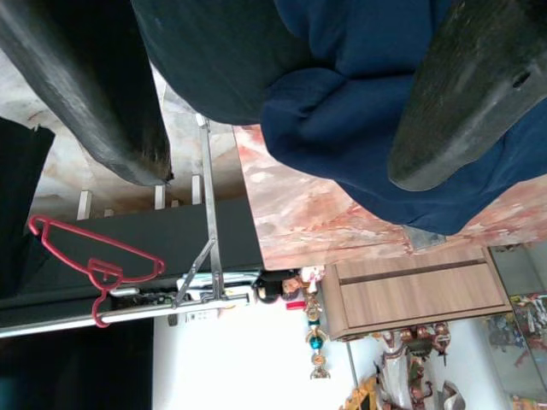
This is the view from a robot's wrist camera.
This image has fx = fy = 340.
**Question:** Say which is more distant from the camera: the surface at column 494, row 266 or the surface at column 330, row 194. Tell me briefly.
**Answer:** The surface at column 494, row 266.

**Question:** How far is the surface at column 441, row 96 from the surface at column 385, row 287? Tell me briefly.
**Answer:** roughly 1.254 m

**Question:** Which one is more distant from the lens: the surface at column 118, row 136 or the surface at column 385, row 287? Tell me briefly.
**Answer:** The surface at column 385, row 287, by depth.

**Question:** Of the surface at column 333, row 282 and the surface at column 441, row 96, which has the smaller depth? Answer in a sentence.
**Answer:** It's the surface at column 441, row 96.

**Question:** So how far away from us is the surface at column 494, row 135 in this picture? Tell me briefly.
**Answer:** Approximately 0.067 m.

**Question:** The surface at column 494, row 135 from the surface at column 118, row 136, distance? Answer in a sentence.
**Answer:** The distance is about 0.075 m.

